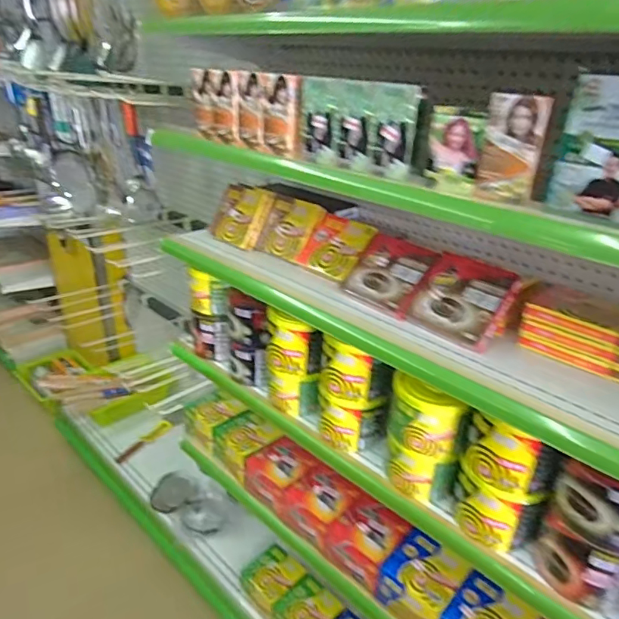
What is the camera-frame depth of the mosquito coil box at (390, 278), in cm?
89.3
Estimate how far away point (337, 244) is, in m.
0.996
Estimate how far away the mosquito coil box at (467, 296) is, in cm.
80.3
